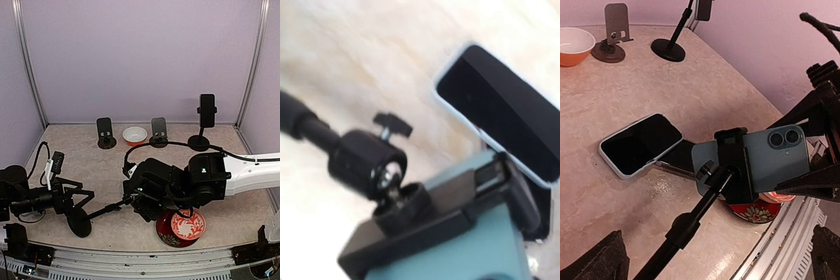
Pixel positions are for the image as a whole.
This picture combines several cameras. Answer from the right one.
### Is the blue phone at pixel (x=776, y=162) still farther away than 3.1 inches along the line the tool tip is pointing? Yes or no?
yes

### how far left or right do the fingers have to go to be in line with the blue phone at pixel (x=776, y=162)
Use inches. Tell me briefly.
Roughly 2.1 inches right for the blue phone at pixel (x=776, y=162).

